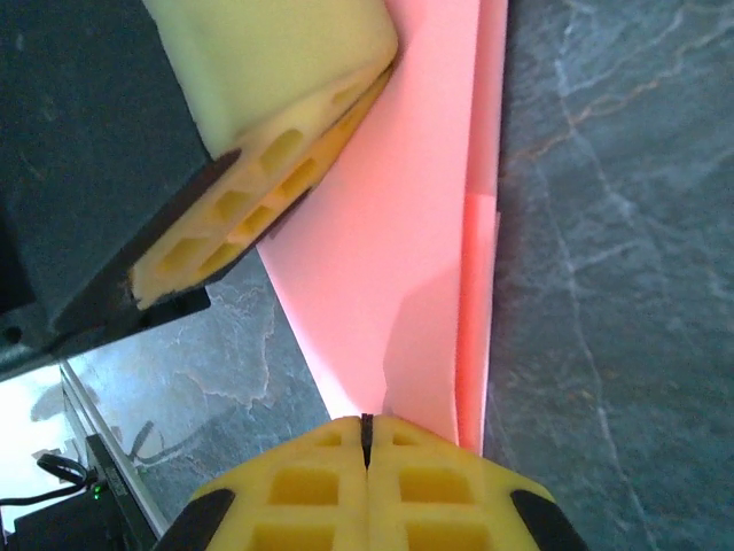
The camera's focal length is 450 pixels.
Tell me the distance between the camera and pixel (48, 350). Give it in inches.

Approximately 2.7 inches.

I want to know how far pixel (26, 316) is from the camera. Give it in inches.

Approximately 2.6 inches.

In three-dimensional space, how far apart are pixel (112, 468) and pixel (247, 114), in inches?

Approximately 16.1 inches.

Need to know the nearer one: pixel (356, 374) or pixel (247, 114).

Pixel (247, 114).

Which is further off, pixel (112, 468) or pixel (314, 347)?

Pixel (112, 468).

What's the depth of pixel (284, 305) in this frame, in inches?

Approximately 4.5 inches.

Let me check the distance from pixel (26, 316) to pixel (284, 305). Give it in inches.

Approximately 2.3 inches.

What's the distance between pixel (314, 347) and pixel (356, 374), in inches?

Approximately 0.6 inches.

